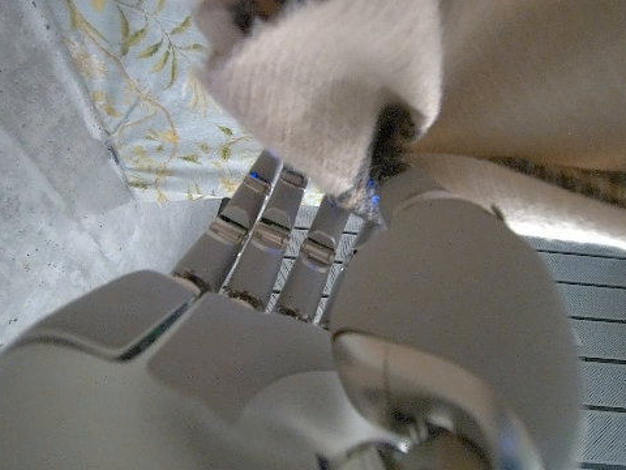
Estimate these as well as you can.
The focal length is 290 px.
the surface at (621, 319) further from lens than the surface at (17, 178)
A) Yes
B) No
A) Yes

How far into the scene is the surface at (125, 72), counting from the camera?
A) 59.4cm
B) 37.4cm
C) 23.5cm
A) 59.4cm

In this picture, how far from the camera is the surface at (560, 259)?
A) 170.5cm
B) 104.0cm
A) 170.5cm

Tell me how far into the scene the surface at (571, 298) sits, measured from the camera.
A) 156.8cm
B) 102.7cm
A) 156.8cm

